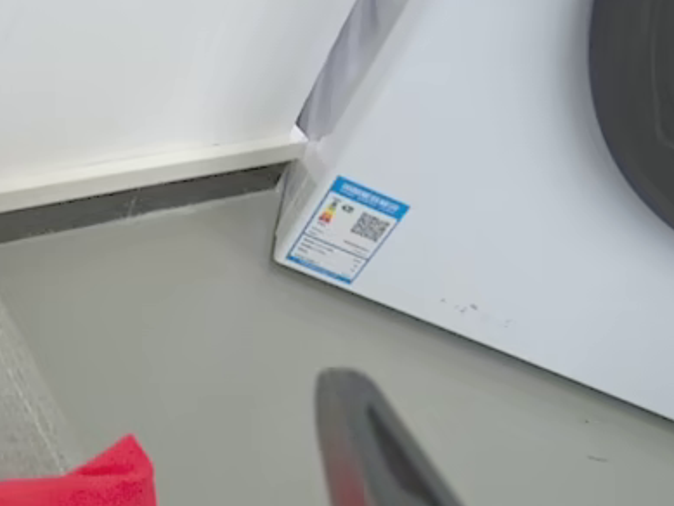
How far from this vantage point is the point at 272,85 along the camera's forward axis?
755mm

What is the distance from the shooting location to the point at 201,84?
2.289ft

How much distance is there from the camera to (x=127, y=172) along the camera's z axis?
71.2cm

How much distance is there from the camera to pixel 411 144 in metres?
0.625

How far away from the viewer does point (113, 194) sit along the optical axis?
722 mm

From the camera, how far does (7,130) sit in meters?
0.601

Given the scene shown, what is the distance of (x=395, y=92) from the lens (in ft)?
1.967

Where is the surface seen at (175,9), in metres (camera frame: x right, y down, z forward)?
(-0.118, -0.178, 0.626)

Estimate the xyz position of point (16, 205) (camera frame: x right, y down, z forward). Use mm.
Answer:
(-252, -42, 646)

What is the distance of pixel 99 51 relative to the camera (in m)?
0.605

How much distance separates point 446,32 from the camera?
0.576 metres
